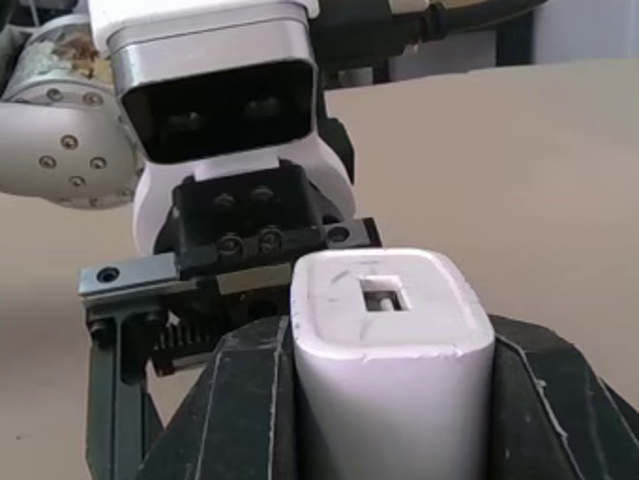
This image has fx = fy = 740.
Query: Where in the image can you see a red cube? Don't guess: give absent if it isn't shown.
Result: absent
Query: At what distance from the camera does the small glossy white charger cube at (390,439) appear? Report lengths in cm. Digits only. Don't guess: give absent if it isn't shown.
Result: 7.8
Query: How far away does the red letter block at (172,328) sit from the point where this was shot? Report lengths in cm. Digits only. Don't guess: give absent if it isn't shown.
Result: absent
